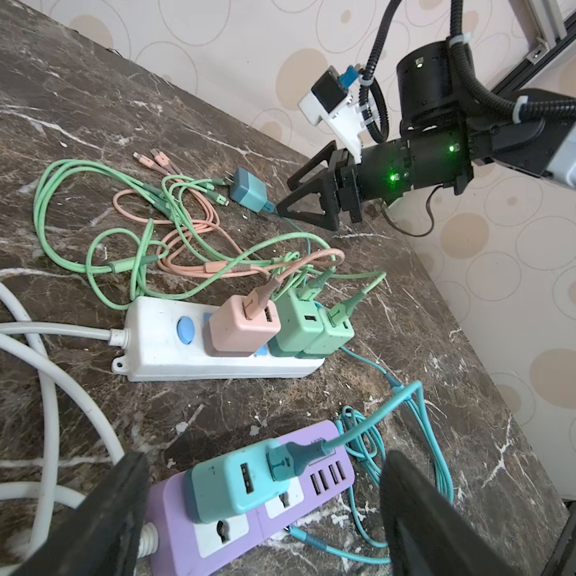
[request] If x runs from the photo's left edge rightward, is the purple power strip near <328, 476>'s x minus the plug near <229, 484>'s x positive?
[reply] Yes
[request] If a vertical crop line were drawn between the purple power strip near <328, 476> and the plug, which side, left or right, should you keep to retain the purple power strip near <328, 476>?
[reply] Right
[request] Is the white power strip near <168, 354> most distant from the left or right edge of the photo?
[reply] Right
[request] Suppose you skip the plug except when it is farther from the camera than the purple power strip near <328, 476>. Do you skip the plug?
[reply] Yes
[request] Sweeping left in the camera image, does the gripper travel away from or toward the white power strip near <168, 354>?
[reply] Toward
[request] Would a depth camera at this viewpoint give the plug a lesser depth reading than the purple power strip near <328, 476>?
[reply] Yes
